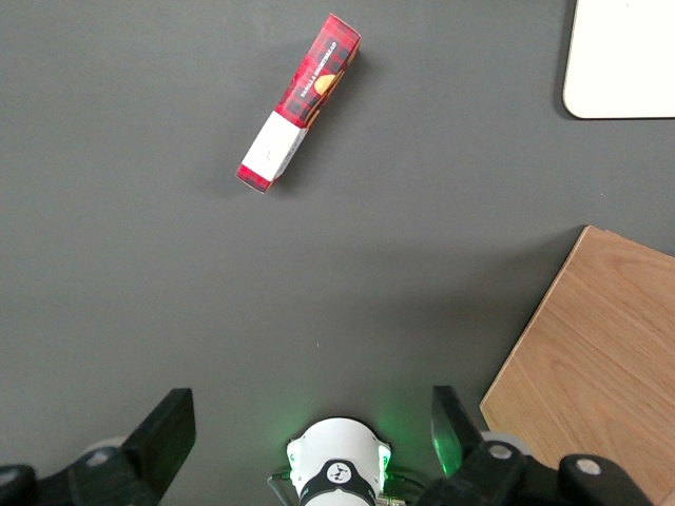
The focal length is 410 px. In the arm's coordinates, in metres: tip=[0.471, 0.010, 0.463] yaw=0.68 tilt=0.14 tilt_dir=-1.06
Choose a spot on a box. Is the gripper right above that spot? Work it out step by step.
Box: pixel (331, 53)
Going straight down, the gripper lands at: (337, 201)
Offset right in the picture ≈ -0.002 m
Offset up in the picture ≈ 0.182 m
Picture right, in the arm's axes = (cos(yaw), sin(yaw)) = (cos(0.68), sin(0.68)) = (0.778, 0.629)
Picture up, in the arm's axes = (-sin(yaw), cos(yaw)) = (-0.629, 0.778)
Move = offset right × picture right + offset up × picture up = -0.002 × (0.778, 0.629) + 0.182 × (-0.629, 0.778) = (-0.116, 0.140) m
Goal = tip + move = (0.471, 0.010) + (-0.116, 0.140) = (0.355, 0.150) m
Distance to move = √((-0.116)² + 0.140²) = 0.182 m
Lined up (within 0.02 m)? 0.182 ≥ 0.02, so no
